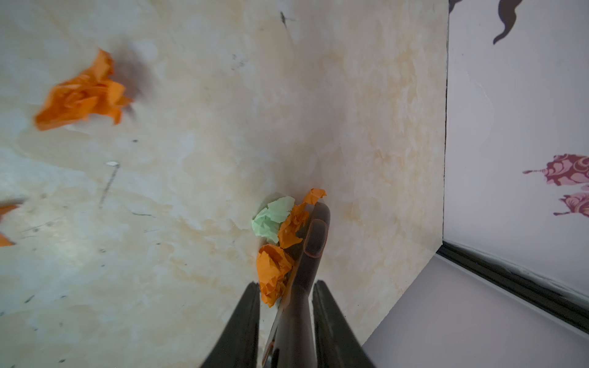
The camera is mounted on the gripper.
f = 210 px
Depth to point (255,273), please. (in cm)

Roughly 24.3 cm.

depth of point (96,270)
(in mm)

It's roughly 161 mm from the lens.

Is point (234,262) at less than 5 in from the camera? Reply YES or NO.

NO

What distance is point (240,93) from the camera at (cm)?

Depth: 18.4 cm.

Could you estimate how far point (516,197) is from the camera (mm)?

Roughly 418 mm.

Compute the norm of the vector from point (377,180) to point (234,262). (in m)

Looks like 0.238 m.

